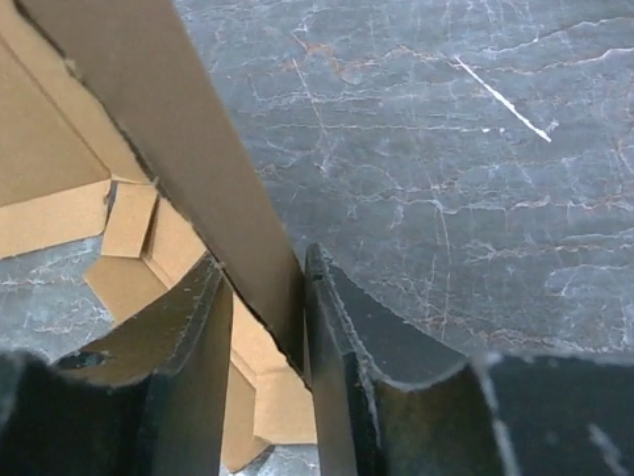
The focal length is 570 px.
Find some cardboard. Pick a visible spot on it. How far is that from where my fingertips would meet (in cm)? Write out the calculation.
Where the fingertips would meet: pixel (267, 252), depth ≈ 15.0 cm
Cardboard: pixel (134, 199), depth ≈ 28.8 cm
Forward = object depth − fingertip depth = 28.8 − 15.0 = 13.8 cm
Right of the fingertips ≈ -6.9 cm
Down from the fingertips ≈ -1.1 cm
Straight-line distance = √(forward² + right² + down²) = √(13.8² + (-6.9)² + (-1.1)²) = 15.5 cm
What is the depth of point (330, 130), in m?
0.29
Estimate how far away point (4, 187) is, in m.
0.29
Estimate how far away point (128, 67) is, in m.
0.08
